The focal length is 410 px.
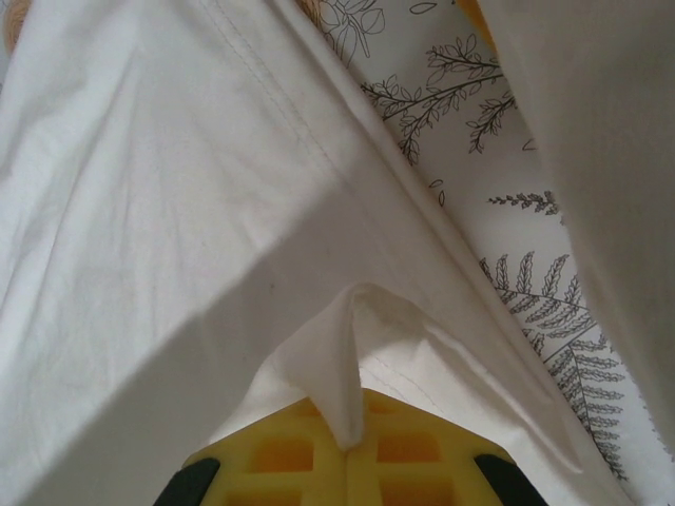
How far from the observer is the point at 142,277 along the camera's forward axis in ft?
0.716

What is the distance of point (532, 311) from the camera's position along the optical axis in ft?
0.439

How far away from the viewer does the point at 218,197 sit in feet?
0.615

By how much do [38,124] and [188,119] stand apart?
12.3 cm

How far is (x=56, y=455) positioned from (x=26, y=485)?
0.058m

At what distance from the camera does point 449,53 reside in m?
0.135

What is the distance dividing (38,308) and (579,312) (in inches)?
12.20

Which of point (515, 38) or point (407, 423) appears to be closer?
point (407, 423)

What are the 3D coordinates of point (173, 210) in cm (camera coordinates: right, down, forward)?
(-8.2, -2.1, 20.1)

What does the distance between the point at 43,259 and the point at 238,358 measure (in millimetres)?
162

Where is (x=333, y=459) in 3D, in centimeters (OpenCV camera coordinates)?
(-0.1, 3.2, 6.3)

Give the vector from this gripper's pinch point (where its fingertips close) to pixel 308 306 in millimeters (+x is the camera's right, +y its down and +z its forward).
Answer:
(-15, -13, 80)

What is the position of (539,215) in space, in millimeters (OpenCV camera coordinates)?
(63, -12, 129)

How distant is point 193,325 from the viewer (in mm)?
205

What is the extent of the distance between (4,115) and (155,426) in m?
0.216

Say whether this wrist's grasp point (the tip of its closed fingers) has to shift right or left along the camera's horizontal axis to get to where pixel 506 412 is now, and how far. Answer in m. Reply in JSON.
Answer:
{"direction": "right", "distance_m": 0.055}

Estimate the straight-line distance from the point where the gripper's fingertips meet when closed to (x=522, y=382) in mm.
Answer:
73

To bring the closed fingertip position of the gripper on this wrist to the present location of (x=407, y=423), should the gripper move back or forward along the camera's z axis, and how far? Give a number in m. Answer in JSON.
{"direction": "back", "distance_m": 0.020}

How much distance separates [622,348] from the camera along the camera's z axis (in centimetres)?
12.2

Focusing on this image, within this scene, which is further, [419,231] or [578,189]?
[419,231]

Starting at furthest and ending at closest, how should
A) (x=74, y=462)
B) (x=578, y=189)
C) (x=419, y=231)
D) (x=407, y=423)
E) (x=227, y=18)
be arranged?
(x=74, y=462) → (x=227, y=18) → (x=419, y=231) → (x=578, y=189) → (x=407, y=423)

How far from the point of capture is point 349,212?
0.159 meters

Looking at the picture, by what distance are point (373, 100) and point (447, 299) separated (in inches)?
3.00

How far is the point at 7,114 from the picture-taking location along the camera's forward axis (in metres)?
0.255

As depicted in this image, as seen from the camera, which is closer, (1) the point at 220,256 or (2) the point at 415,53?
(2) the point at 415,53

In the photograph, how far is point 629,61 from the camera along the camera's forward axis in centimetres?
11.0

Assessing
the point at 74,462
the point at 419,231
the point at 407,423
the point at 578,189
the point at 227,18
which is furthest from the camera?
the point at 74,462
